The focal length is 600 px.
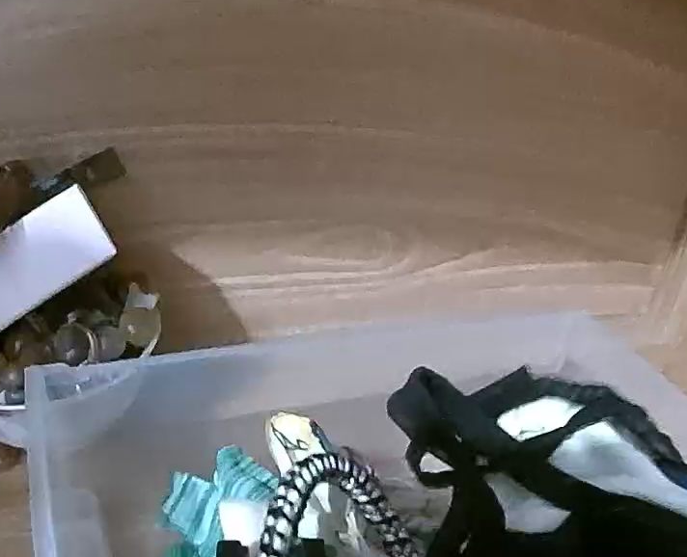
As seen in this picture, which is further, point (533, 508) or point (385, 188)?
point (385, 188)

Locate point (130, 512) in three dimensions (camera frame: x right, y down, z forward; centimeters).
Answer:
(-8.2, 8.9, 20.8)

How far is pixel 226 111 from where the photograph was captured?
28.0cm

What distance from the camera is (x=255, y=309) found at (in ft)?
1.086

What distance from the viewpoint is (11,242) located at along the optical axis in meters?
0.200

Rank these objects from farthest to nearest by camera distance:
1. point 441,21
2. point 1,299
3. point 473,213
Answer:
point 473,213 > point 441,21 > point 1,299

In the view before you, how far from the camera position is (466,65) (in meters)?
0.314

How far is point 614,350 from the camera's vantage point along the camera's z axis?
0.258 meters

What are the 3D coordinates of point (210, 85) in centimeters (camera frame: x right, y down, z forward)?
(-6.0, -9.5, 27.2)

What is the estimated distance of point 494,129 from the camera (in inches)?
13.34

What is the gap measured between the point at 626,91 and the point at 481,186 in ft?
0.431

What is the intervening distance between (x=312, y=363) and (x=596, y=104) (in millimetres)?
270

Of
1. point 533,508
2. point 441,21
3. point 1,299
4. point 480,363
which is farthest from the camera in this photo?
point 441,21

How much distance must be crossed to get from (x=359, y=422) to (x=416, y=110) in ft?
0.569

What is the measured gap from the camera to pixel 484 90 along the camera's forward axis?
1.066 ft

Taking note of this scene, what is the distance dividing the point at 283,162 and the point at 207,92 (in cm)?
5.3

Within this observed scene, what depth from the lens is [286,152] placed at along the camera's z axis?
0.301m

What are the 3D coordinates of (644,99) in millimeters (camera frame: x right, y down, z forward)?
(207, -134, 366)

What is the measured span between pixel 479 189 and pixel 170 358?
0.747 ft

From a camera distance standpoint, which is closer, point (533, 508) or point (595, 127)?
point (533, 508)

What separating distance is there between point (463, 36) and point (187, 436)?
24.9 centimetres

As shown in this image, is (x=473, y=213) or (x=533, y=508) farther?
(x=473, y=213)

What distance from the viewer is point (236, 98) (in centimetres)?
27.9
